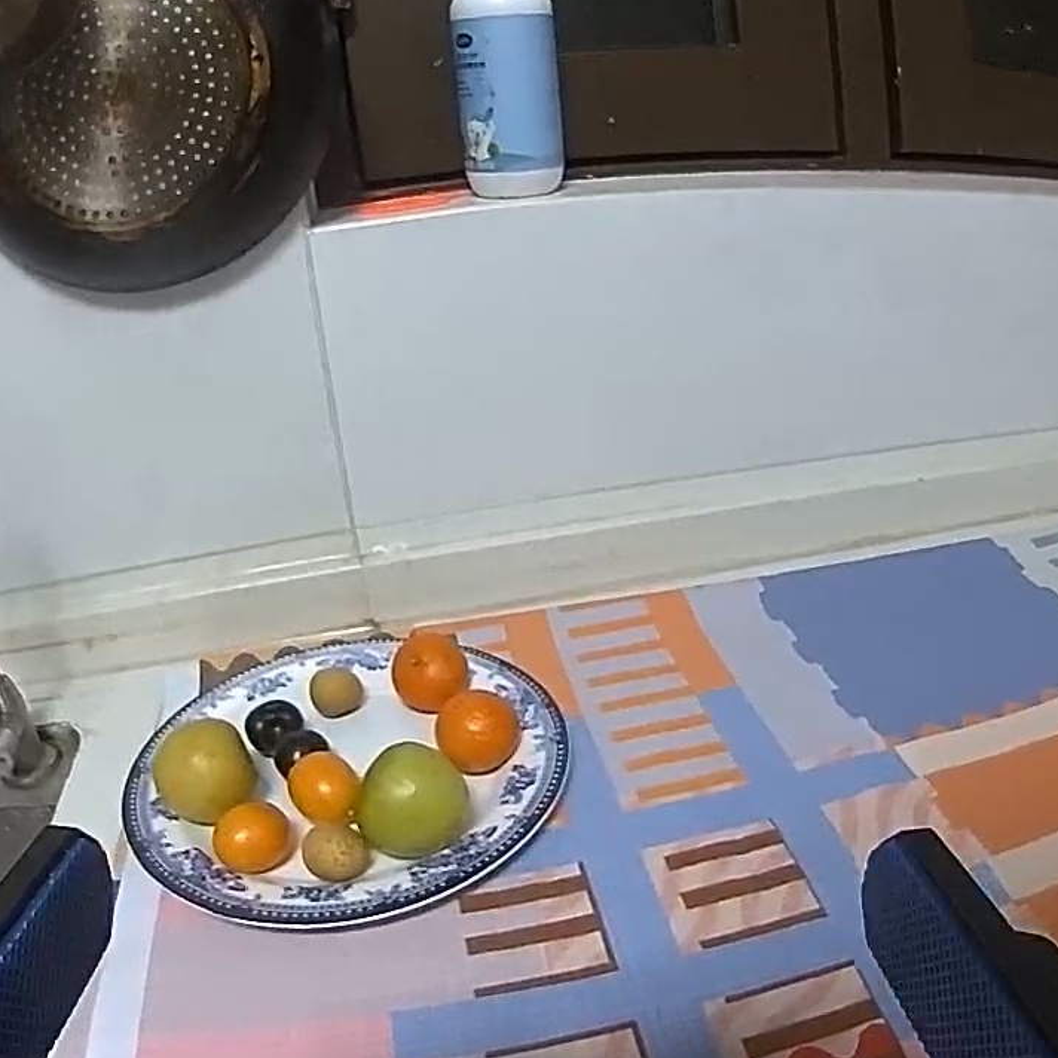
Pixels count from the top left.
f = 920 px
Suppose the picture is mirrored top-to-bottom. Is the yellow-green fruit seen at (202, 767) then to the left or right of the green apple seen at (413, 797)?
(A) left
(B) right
A
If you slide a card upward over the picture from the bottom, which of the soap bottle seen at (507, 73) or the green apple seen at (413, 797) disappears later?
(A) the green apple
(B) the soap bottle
B
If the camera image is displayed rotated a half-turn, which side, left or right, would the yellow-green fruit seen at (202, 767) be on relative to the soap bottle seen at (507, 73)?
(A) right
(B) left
A
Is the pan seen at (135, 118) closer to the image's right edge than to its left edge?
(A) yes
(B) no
B
